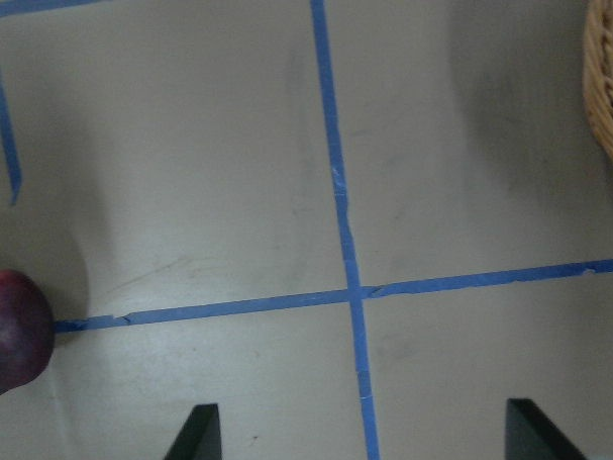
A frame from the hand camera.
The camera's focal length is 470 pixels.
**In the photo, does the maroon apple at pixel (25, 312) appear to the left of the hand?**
yes

